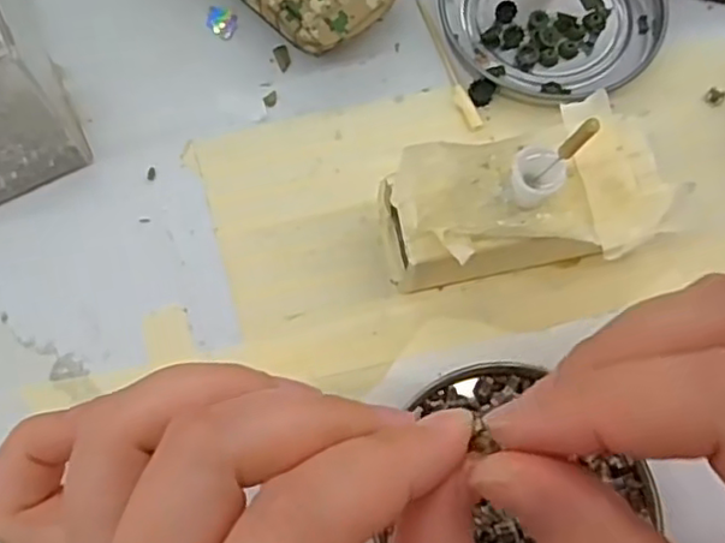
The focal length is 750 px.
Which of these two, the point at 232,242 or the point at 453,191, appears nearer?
the point at 453,191

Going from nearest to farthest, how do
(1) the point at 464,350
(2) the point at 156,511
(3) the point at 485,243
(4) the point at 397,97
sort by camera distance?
(2) the point at 156,511, (3) the point at 485,243, (1) the point at 464,350, (4) the point at 397,97

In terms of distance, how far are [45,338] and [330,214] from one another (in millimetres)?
102

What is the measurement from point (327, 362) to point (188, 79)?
0.12m

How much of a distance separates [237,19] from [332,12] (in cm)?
4.4

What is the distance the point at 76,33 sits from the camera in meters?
0.28

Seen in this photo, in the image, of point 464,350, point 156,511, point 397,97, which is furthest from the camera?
point 397,97

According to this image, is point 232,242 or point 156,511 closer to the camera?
point 156,511

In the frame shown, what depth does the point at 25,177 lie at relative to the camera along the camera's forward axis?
25.0cm

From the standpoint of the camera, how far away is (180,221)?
254mm

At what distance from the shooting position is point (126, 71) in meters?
0.27

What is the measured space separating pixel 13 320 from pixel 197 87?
4.06 inches

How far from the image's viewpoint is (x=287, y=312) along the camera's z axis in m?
0.25

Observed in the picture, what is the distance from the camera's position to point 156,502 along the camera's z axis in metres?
0.14

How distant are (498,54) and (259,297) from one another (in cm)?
12.4

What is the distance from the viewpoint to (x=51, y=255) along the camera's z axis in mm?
252

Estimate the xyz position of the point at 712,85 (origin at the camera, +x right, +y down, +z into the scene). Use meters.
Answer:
(0.123, -0.066, 0.267)

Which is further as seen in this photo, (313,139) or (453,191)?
(313,139)

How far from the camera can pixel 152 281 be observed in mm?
249

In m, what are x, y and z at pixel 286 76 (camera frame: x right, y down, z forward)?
(-0.028, -0.072, 0.270)

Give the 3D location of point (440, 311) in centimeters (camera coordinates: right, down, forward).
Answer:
(2.5, 1.2, 24.6)

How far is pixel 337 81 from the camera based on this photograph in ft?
0.89

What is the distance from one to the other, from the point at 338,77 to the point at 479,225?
0.09m
